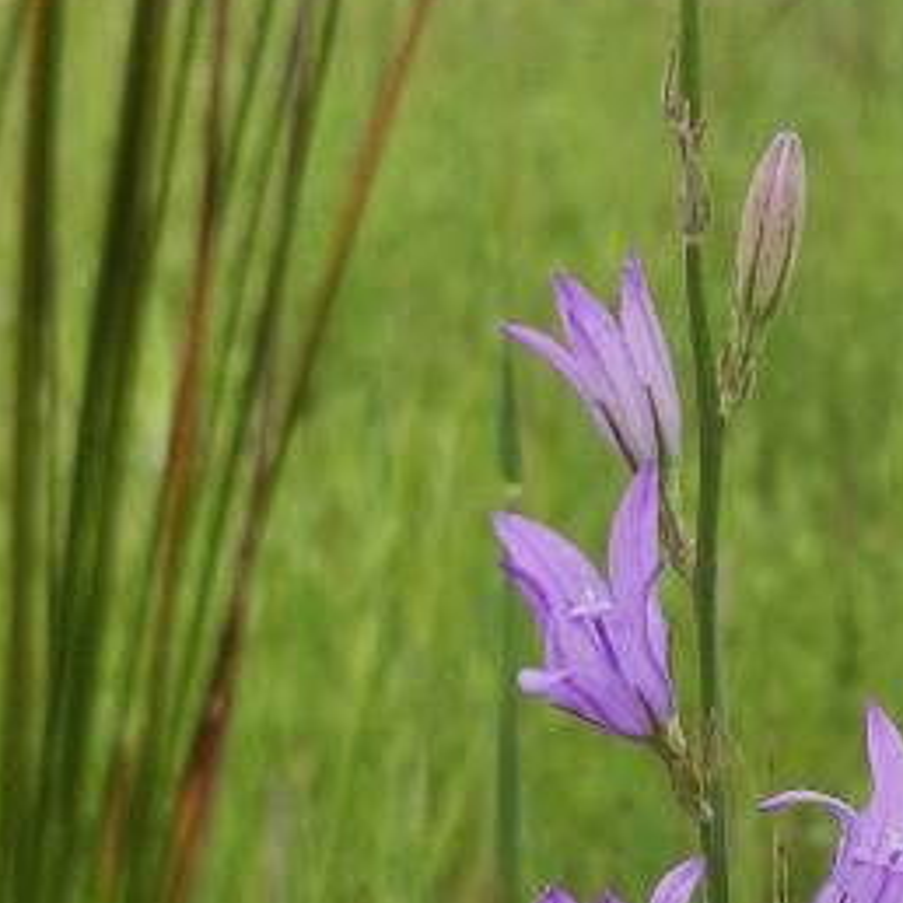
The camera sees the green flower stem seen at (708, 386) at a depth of 16.2 in.
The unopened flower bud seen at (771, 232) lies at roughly 16.4 in from the camera.
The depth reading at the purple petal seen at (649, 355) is 16.6 in.
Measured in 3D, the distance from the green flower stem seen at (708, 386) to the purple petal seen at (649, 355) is 0.5 in.
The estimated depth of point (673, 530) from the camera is 16.6 in.
